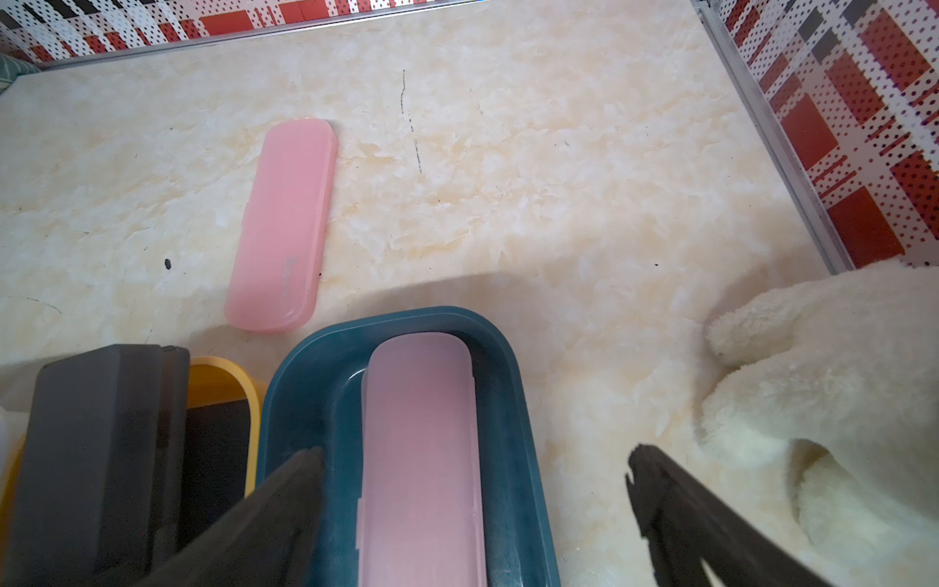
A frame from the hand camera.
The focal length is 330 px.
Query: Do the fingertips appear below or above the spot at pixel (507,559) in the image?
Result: above
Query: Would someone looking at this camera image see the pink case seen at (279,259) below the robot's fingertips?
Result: no
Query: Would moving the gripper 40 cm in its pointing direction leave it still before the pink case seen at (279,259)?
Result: no
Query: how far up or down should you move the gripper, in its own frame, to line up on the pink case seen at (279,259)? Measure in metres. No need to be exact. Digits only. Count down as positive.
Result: 0.03
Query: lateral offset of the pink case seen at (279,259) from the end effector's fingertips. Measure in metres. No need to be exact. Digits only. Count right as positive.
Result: -0.19
